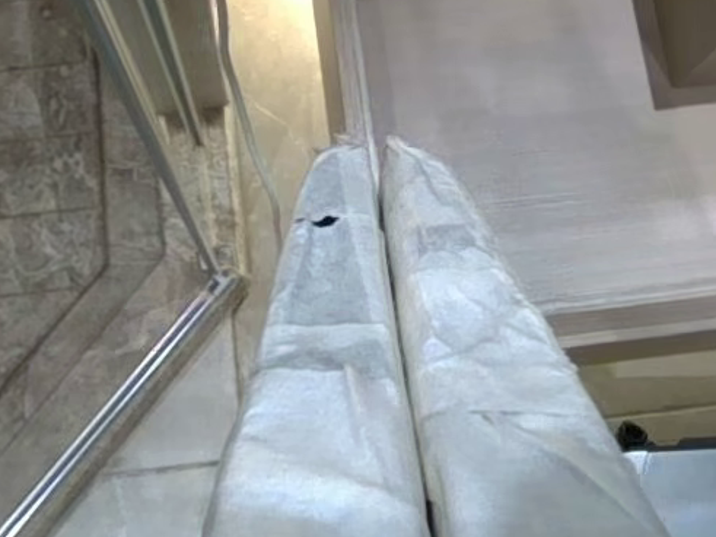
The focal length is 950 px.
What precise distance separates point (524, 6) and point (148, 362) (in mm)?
444

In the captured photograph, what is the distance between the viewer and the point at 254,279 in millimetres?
899

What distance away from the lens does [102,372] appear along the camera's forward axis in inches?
33.21

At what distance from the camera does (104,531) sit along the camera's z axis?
0.833 metres

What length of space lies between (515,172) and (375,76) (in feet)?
0.406

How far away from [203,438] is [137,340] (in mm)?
109

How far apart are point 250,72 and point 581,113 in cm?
38.1

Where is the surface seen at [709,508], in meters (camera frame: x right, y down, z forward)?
(0.231, 0.160, 0.655)

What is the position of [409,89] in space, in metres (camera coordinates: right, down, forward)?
(0.033, -0.131, 0.689)

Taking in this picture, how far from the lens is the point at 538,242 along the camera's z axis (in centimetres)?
67.2

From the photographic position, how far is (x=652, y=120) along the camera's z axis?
69.7 cm

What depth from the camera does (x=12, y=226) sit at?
87.6 cm

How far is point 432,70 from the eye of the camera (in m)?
0.693

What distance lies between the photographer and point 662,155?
2.269 ft

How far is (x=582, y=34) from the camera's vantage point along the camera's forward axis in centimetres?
70.5

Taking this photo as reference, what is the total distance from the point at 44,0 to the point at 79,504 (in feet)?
1.638

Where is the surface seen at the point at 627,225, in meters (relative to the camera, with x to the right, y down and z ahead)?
(0.186, -0.031, 0.679)
